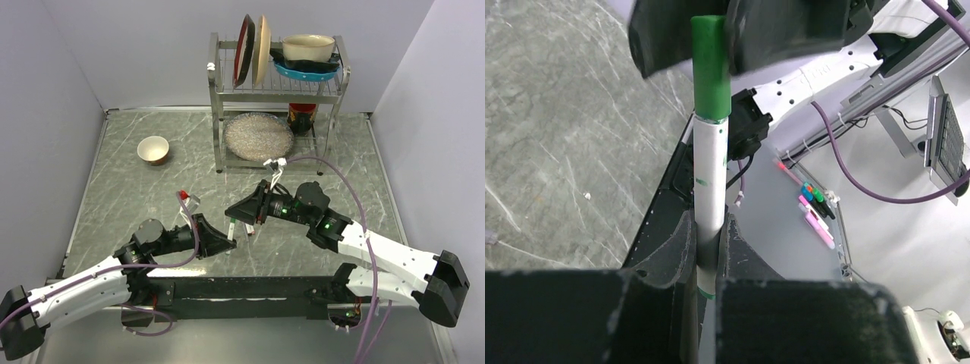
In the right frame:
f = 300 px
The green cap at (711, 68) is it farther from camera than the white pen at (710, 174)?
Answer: No.
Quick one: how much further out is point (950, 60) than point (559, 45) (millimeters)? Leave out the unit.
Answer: 157
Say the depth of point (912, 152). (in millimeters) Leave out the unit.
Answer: 723
